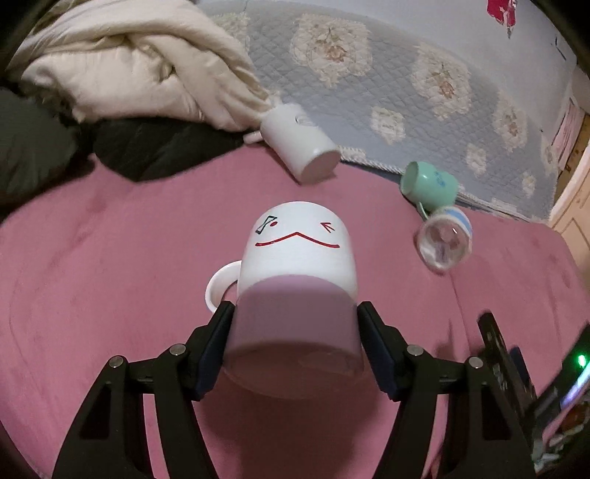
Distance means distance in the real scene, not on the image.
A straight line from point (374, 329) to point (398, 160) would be 47.9 centimeters long.
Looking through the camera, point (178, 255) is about 19.3 centimeters away.
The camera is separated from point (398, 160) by 45.3 centimeters.
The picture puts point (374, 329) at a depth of 8.7 centimeters.
